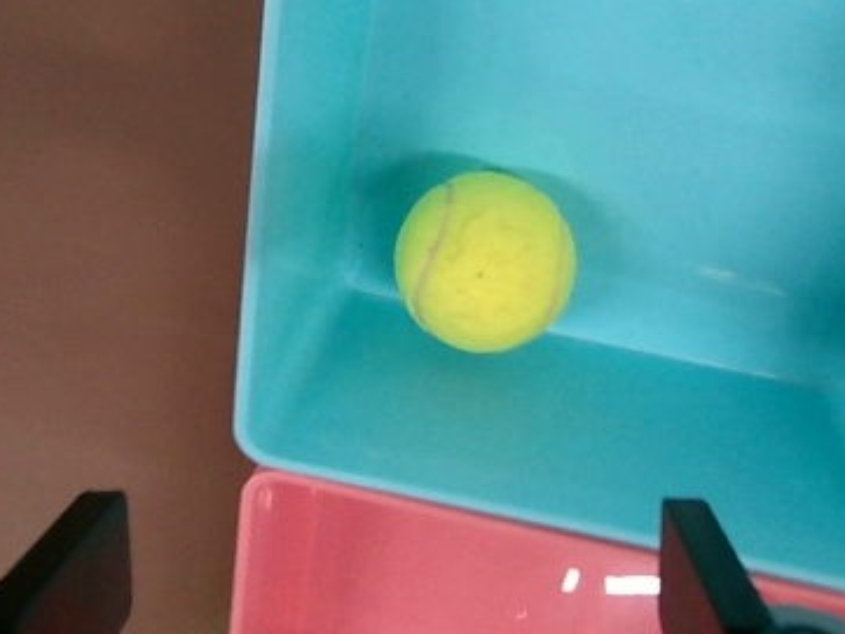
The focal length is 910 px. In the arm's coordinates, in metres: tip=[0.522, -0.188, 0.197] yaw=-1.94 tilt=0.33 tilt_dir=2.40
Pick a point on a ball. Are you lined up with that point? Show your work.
Ball: pixel (488, 263)
Where the gripper would land: (493, 128)
Offset right in the picture ≈ 0.002 m
Offset up in the picture ≈ -0.028 m
Picture right, in the arm's axes = (cos(yaw), sin(yaw)) = (cos(-1.94), sin(-1.94)) = (-0.361, -0.933)
Picture up, in the arm's axes = (-sin(yaw), cos(yaw)) = (0.933, -0.361)
Move = offset right · picture right + offset up · picture up = 0.002 · (-0.361, -0.933) + (-0.028) · (0.933, -0.361) = (-0.027, 0.008) m
Target = tip + move = (0.522, -0.188) + (-0.027, 0.008) = (0.495, -0.180) m
Distance to move = √((-0.027)² + 0.008²) = 0.028 m
Lined up (within 0.02 m)? 0.028 ≥ 0.02, so no
